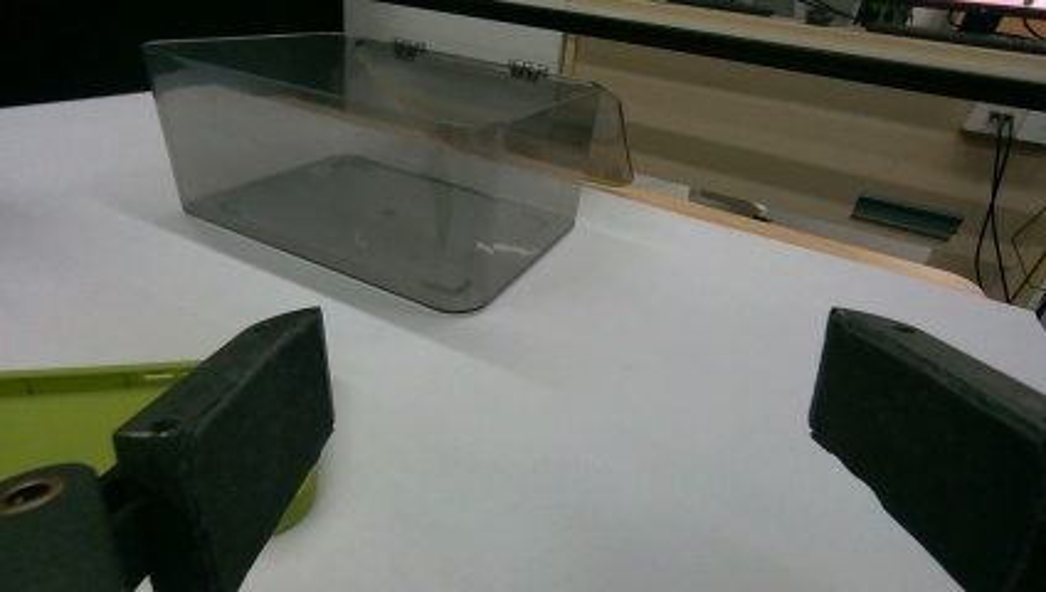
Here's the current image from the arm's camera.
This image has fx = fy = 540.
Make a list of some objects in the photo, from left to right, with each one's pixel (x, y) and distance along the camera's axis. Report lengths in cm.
1. green plastic tray: [48, 418], 19.0 cm
2. transparent plastic box: [435, 181], 24.2 cm
3. white power outlet: [983, 117], 107.1 cm
4. black cable: [1005, 127], 105.6 cm

